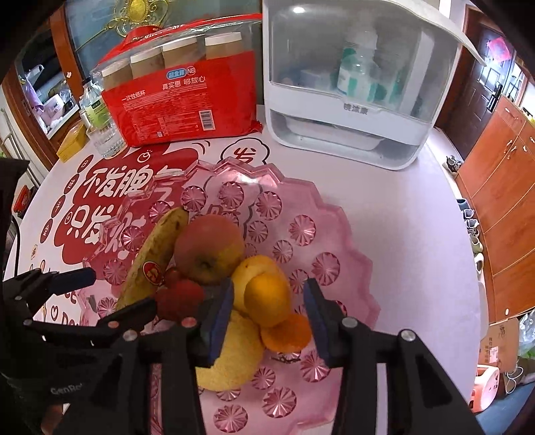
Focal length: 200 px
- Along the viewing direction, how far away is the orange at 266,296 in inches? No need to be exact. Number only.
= 5
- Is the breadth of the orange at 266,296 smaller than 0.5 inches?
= no
